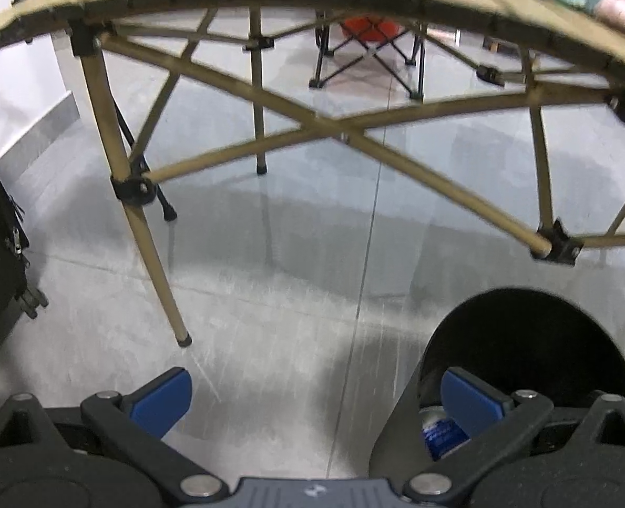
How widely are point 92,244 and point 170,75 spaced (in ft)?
1.481

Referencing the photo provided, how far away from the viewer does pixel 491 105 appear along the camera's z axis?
227 mm

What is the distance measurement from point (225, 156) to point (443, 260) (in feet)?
1.634

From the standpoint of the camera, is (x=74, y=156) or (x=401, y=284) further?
(x=74, y=156)

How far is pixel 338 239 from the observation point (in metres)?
0.709

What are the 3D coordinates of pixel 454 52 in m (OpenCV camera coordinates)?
(0.218, -0.314, 0.523)

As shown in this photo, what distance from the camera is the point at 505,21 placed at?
13.4 centimetres

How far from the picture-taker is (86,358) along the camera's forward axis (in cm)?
53.4

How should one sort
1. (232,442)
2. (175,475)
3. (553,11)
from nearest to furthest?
(175,475) < (553,11) < (232,442)

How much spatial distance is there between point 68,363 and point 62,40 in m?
2.215

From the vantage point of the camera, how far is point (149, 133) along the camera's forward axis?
1.194ft

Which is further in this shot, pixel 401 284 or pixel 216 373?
pixel 401 284

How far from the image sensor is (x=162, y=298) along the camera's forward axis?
46.8cm

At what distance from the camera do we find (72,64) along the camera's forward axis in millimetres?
1423

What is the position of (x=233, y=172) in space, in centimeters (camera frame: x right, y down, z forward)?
(-17.2, -17.9, 83.3)

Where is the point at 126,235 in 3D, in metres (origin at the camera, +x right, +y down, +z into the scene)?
(-0.363, -0.040, 0.709)

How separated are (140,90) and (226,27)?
71.8cm

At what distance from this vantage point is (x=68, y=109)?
0.985 meters

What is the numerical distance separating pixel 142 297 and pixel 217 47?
1182 millimetres

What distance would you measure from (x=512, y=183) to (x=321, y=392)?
2.247 feet

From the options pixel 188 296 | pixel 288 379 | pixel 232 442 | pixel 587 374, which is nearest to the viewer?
pixel 587 374

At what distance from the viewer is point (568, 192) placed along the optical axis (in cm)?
85.1

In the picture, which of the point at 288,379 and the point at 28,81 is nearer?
the point at 288,379
